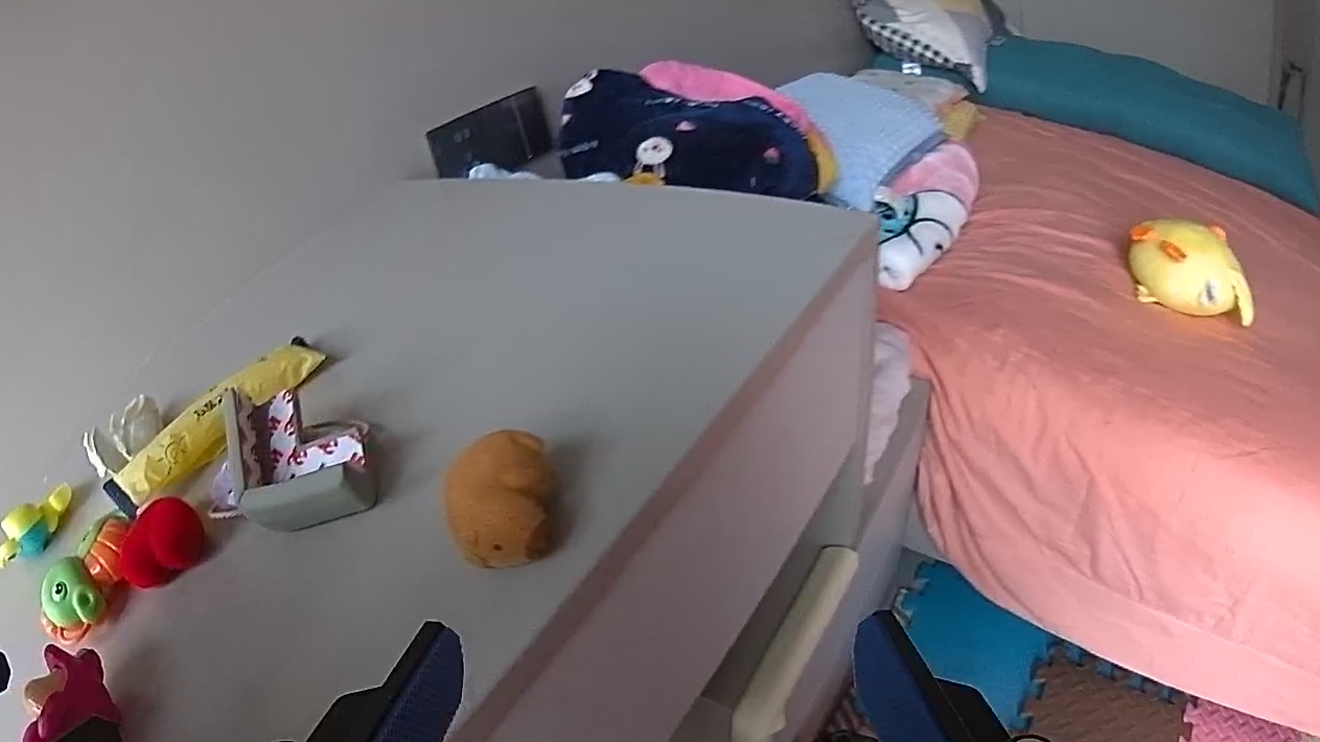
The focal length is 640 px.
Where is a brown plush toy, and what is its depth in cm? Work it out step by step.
Pixel: (498, 488)
Edges: (500, 431), (500, 566)
Apparent span = 566 - 431 = 135 px
True span: about 4.5 cm
Depth = focal length * true span / apparent span = 640 * 4.5 / 135 = 21.3 cm
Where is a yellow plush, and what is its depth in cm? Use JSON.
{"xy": [1182, 267], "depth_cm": 63.9}
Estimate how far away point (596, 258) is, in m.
0.36
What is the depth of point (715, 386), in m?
0.26
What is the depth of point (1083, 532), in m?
0.69
